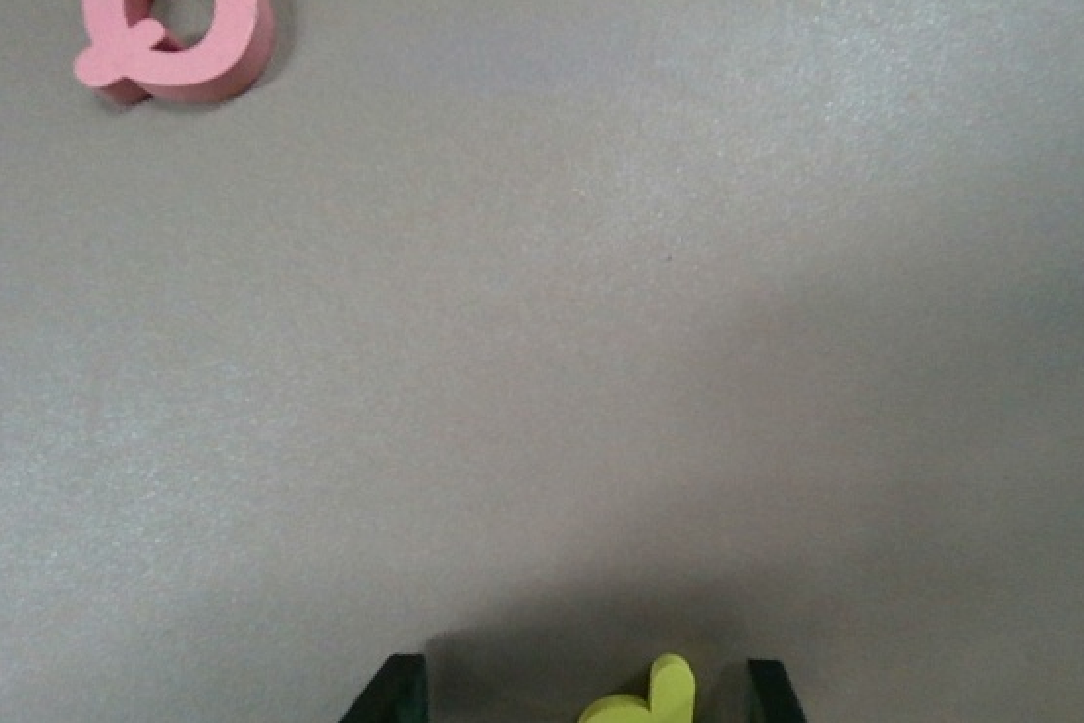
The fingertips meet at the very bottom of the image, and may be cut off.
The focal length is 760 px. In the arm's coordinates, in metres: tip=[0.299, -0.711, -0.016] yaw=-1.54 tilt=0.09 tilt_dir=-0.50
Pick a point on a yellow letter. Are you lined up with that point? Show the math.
Yellow letter: at (615, 722)
Going straight down, the gripper lands at: (584, 712)
Error right in the image ≈ 0.007 m
Error up in the image ≈ 0.004 m
Image right, in the arm's axes = (cos(yaw), sin(yaw)) = (cos(-1.54), sin(-1.54)) = (0.031, -1.000)
Image up, in the arm's axes = (-sin(yaw), cos(yaw)) = (1.000, 0.031)
Move = error right · image right + error up · image up = 0.007 · (0.031, -1.000) + 0.004 · (1.000, 0.031) = (0.004, -0.007) m
New position = tip + move = (0.299, -0.711) + (0.004, -0.007) = (0.303, -0.718) m
Distance to move = √(0.004² + (-0.007)²) = 0.008 m
Lined up (within 0.02 m)? 0.008 < 0.02, so yes
